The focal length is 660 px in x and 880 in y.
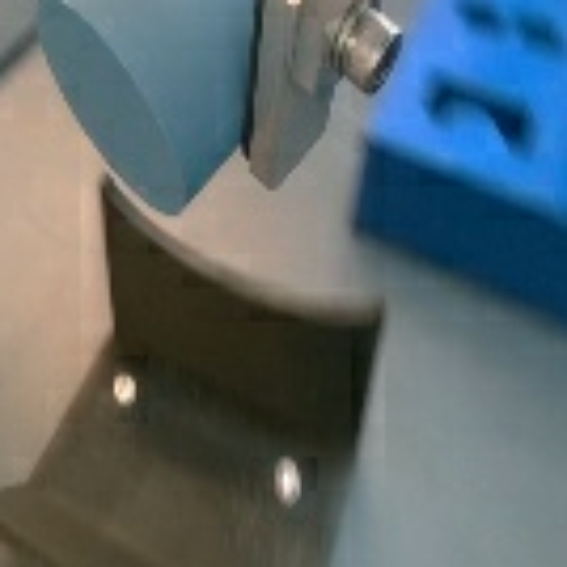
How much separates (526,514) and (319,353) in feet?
0.329

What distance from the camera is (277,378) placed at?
28.7cm

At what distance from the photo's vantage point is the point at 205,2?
121 mm

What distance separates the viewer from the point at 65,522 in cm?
25.2

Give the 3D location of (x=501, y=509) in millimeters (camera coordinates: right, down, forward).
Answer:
(86, 68, 295)

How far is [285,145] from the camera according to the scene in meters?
0.130

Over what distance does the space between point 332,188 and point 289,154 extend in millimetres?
261

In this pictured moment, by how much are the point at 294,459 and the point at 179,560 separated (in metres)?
0.058

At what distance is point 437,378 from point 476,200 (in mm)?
66

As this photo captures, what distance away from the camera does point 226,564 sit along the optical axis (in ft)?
0.854

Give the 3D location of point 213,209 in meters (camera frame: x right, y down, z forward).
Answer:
(-0.040, -0.032, 0.373)

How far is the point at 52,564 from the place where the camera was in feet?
0.725

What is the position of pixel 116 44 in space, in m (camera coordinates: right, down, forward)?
(-0.030, -0.032, 0.113)

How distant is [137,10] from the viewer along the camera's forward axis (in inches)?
4.56

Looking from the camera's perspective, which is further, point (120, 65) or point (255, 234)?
point (255, 234)

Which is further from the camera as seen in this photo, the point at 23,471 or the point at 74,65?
the point at 23,471

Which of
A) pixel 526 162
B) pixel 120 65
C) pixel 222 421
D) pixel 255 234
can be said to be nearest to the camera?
pixel 120 65

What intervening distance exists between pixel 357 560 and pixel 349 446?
34 mm

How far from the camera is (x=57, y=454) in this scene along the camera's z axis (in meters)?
0.275

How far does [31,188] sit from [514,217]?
257 mm

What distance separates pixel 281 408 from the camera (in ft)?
0.970

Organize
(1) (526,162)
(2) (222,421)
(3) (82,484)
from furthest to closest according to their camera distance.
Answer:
(1) (526,162), (2) (222,421), (3) (82,484)
